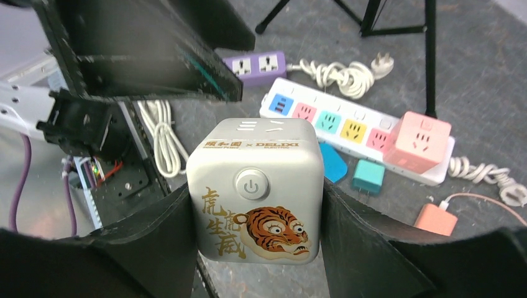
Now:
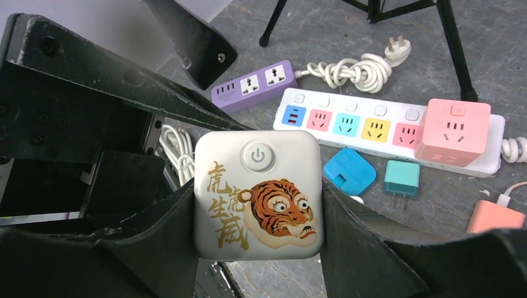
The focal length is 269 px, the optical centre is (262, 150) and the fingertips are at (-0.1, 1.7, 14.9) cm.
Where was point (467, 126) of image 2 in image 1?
[431, 139]
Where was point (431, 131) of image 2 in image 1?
[403, 138]
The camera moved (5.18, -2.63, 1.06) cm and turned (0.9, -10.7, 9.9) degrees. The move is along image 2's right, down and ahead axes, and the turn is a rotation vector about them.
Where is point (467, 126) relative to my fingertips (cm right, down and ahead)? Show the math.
In image 1: (431, 139)
Lens distortion: small
Corrected for the turn = (431, 139) rotated by (-0.9, 10.7, -9.9) degrees = (506, 104)
Disparity in x = 506 - 467 = 39 px
Pixels from centre = 506 - 262 = 244 px
Depth = (focal length × move right - pixels from centre × move ahead) / disparity = (269 × 5.18 - 244 × 1.06) / 39 = (1393.42 - 258.64) / 39 = 1134.78 / 39 = 29.1 cm
Right of the camera ≈ 22.4 cm
Down from the camera ≈ -2.5 cm
From the fingertips = (right, down, depth) - fingertips = (22.4, -2.5, 29.1) - (-0.1, 1.7, 14.9) = (22.5, -4.2, 14.2) cm
Between the fingers? no
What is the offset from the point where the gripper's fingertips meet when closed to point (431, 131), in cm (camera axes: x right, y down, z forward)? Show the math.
In image 1: (403, 138)
Lens distortion: small
Corrected for the turn = (403, 138) rotated by (-0.9, 10.7, -9.9) degrees = (470, 109)
Disparity in x = 470 - 431 = 39 px
Pixels from centre = 470 - 262 = 208 px
Depth = (focal length × move right - pixels from centre × move ahead) / disparity = (269 × 5.18 - 208 × 1.06) / 39 = (1393.42 - 220.48) / 39 = 1172.94 / 39 = 30.1 cm
Right of the camera ≈ 19.2 cm
Down from the camera ≈ -2.1 cm
From the fingertips = (right, down, depth) - fingertips = (19.2, -2.1, 30.1) - (-0.1, 1.7, 14.9) = (19.3, -3.8, 15.2) cm
Between the fingers? no
